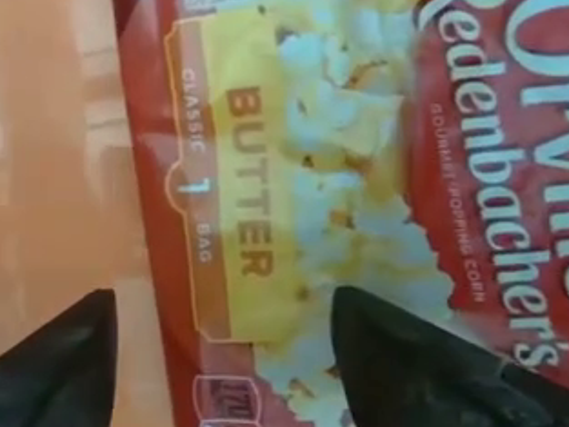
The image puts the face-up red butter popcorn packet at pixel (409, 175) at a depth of 103 mm.
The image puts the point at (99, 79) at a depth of 112 mm.
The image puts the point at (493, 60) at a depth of 99 mm.
